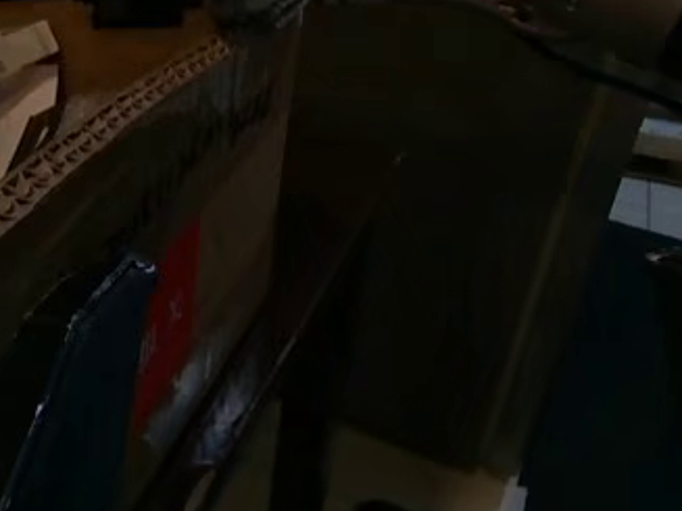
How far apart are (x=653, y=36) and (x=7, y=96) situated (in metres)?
0.298

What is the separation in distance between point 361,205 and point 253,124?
217 millimetres

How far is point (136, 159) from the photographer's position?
0.216 metres

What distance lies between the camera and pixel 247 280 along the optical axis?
0.379 meters

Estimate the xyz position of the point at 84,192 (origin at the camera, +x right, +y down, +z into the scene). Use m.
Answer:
(-0.061, -0.015, 0.196)

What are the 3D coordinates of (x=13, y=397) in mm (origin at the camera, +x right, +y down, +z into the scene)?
(-30, 13, 76)

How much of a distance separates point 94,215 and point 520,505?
1078 millimetres

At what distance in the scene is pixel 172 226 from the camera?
25.7 cm

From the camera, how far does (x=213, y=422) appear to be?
13.78 inches

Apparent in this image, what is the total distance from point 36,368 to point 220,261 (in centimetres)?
24.6

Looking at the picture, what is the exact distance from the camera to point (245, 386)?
1.216 feet

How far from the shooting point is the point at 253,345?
0.394m

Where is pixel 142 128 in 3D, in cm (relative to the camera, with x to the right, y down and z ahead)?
(-5.1, -3.3, 21.4)

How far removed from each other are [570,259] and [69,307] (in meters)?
0.916

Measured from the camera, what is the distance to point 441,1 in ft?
0.832

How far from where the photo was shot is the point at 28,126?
1.294ft

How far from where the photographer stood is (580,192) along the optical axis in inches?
35.77

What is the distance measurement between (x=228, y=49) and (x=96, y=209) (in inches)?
3.09
